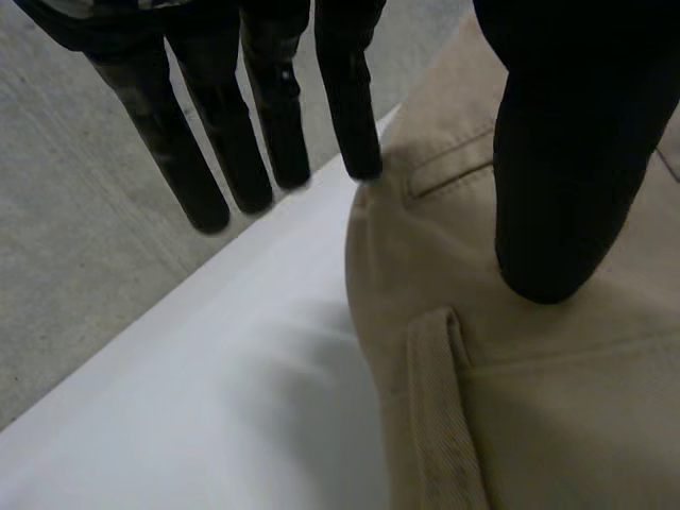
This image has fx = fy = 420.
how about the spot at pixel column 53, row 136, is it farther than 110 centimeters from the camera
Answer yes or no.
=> no
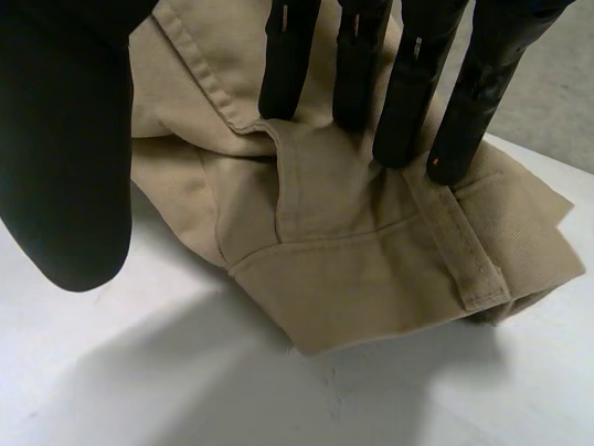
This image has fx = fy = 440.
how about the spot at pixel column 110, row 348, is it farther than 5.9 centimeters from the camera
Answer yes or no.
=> yes
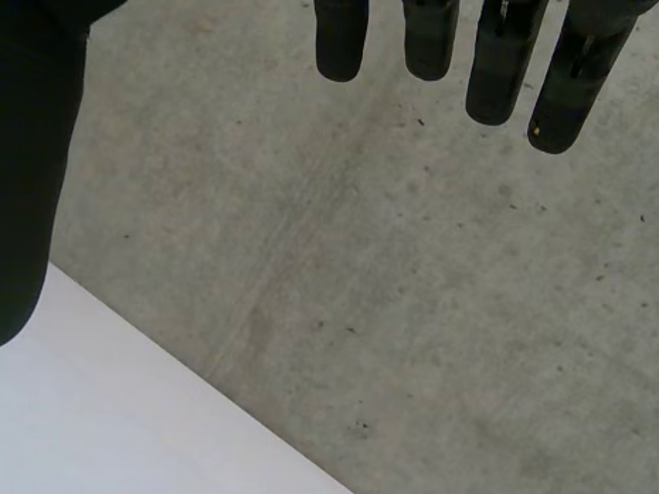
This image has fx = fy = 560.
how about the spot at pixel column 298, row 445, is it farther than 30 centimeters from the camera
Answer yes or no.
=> yes
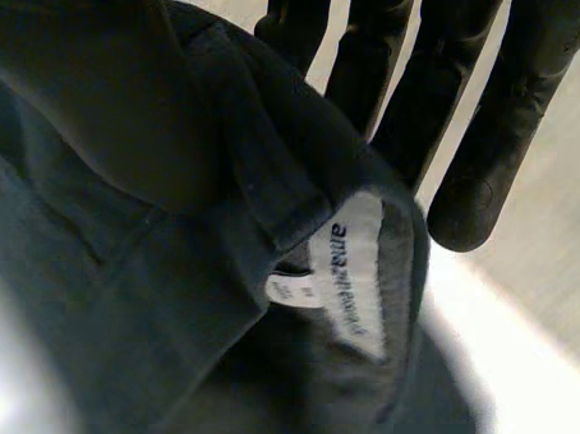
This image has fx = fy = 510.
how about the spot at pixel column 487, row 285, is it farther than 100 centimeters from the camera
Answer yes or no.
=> no
